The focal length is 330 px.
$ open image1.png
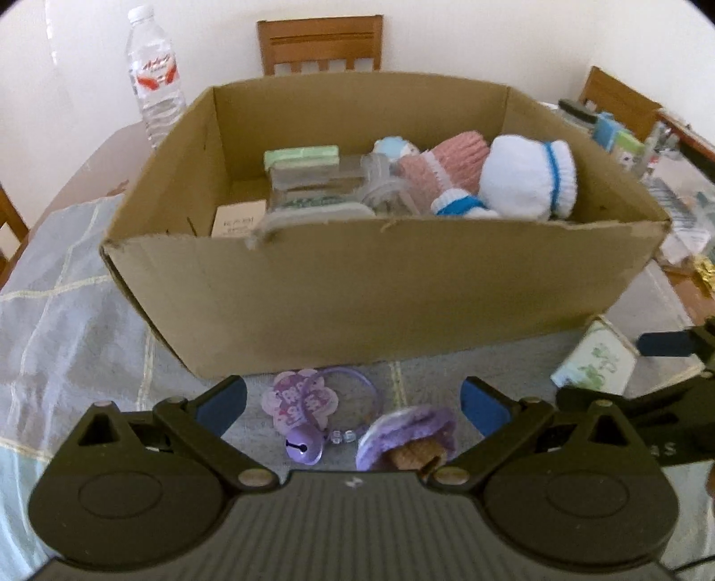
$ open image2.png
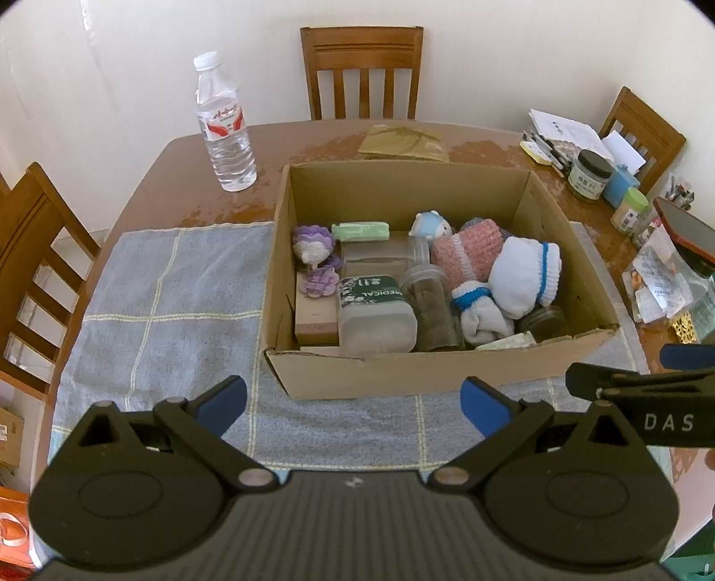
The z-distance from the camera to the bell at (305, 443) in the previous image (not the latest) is 14 centimeters.
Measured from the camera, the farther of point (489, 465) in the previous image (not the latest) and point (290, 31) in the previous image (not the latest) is point (290, 31) in the previous image (not the latest).
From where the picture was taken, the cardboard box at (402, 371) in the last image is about 23 centimeters away.
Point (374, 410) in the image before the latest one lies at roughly 17 centimeters from the camera.
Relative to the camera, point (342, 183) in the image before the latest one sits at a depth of 24 centimeters.
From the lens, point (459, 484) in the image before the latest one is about 6 centimeters away.
